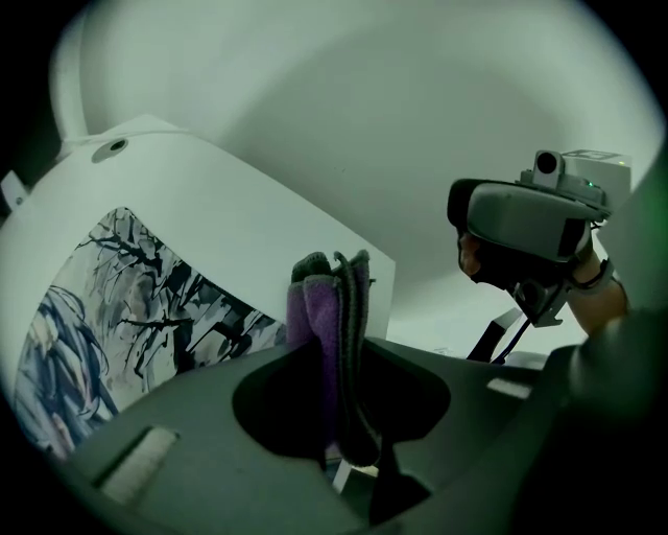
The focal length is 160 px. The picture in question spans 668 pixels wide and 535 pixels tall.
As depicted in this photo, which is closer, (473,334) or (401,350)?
(401,350)

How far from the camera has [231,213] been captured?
135 millimetres

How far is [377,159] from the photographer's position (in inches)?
9.25

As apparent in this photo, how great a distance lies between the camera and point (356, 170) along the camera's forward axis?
253mm

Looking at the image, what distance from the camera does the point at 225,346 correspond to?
0.288 ft

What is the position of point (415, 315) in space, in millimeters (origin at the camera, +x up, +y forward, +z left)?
(-140, 395, -216)

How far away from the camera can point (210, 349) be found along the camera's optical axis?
0.08 metres

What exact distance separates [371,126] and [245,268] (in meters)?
0.27

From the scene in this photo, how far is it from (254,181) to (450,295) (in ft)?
1.51

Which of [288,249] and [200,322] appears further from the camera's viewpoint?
[288,249]

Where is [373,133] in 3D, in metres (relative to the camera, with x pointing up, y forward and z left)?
(0.213, 0.210, -0.058)

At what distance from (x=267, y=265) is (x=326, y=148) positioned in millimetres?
232

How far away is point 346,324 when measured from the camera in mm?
84

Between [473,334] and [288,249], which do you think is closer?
[288,249]

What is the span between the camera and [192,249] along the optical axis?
0.339 feet

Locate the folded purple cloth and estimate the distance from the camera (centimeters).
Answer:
(332, 304), 9.0 centimeters

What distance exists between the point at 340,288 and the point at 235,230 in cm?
11.4

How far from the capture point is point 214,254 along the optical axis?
4.39 inches
